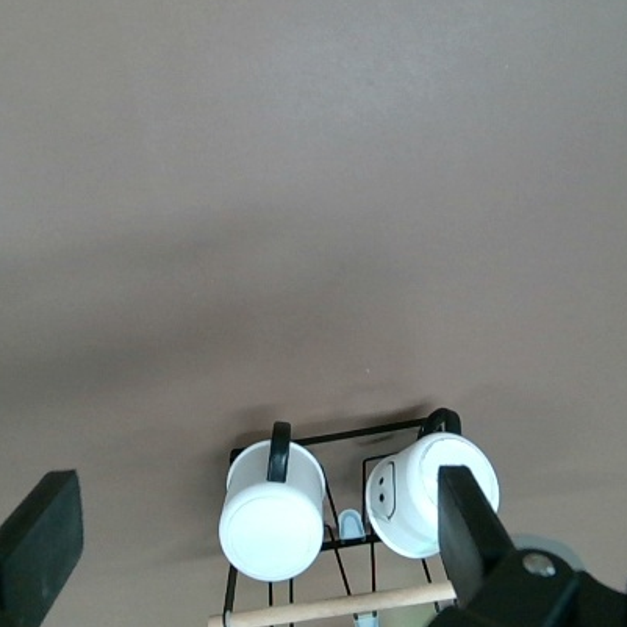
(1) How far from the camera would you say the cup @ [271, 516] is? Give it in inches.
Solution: Somewhere near 19.4 inches.
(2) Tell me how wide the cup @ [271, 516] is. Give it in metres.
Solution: Close to 0.080 metres.
